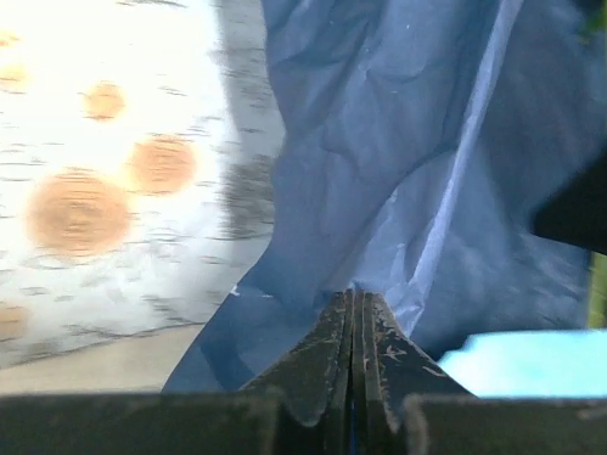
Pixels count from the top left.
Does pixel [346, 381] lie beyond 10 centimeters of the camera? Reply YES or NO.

NO

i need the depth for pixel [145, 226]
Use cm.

Around 24.6 centimeters

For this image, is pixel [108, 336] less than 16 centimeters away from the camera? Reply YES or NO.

NO

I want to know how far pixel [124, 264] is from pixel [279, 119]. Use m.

Around 0.104 meters

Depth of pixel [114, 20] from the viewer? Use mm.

Around 267 millimeters

